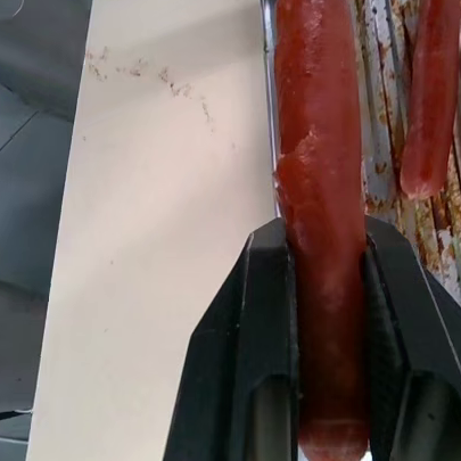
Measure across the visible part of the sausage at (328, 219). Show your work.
True span ≈ 1.4 cm
Endpoints: (286, 222), (364, 217)
Apparent span = √((364 − 286)² + (222 − 217)²) = 78 px
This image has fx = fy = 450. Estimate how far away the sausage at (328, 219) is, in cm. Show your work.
Distance from the camera = focal length × true span ÷ apparent span = 450 × 1.4 ÷ 78 = 8.1 cm
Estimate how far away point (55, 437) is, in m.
0.143
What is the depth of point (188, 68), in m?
0.183
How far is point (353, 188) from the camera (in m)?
0.081
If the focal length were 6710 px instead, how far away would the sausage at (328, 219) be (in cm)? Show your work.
Distance from the camera = focal length × true span ÷ apparent span = 6710 × 1.4 ÷ 78 = 120.4 cm
